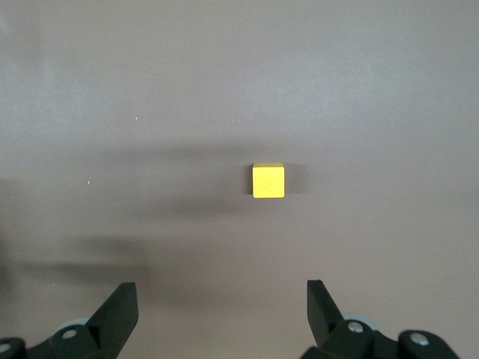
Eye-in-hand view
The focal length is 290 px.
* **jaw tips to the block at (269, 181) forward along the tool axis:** 30.7 cm
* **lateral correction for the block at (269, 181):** Right
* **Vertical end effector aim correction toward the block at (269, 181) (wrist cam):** Up
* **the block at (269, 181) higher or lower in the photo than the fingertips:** Higher
